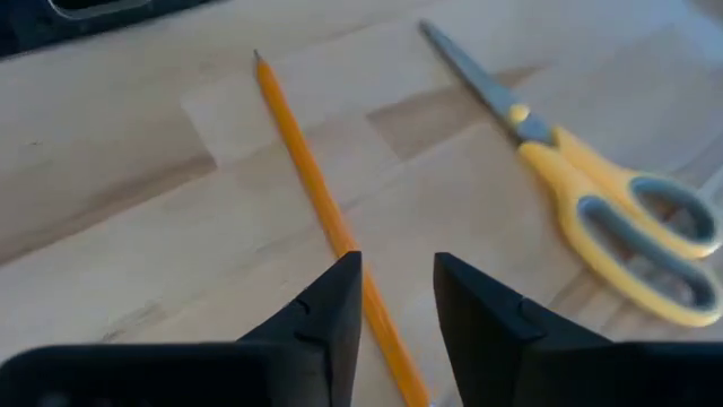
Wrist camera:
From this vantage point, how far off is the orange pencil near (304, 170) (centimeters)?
15.4
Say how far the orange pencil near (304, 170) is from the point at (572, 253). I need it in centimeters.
12.0
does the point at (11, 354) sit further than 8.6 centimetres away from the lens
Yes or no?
Yes
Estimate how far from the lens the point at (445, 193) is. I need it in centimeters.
16.2
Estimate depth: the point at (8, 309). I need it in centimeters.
11.5
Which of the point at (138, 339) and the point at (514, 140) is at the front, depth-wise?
point at (138, 339)
